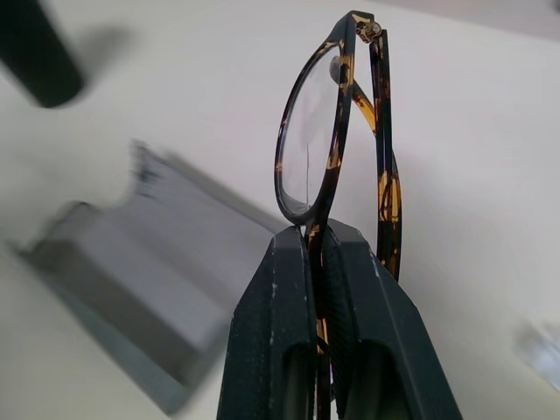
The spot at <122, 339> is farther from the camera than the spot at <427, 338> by 15.9 cm.
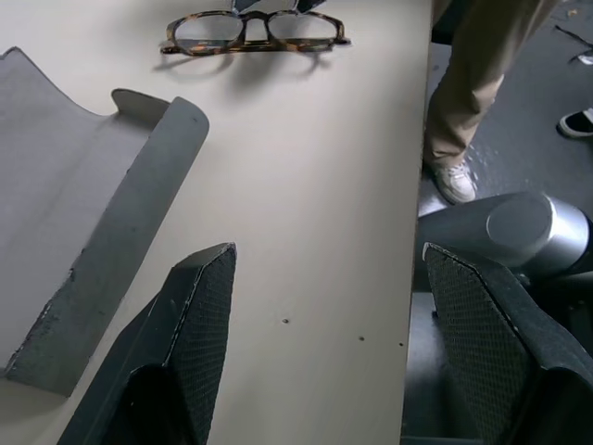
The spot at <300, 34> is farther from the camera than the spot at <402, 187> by 6.8 cm.
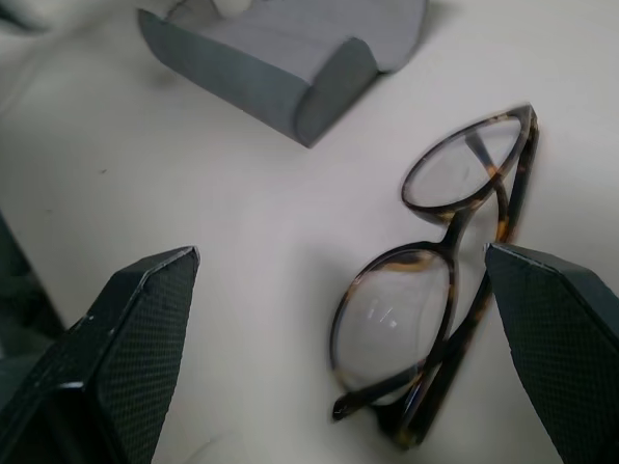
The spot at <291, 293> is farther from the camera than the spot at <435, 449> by 4.2 cm.
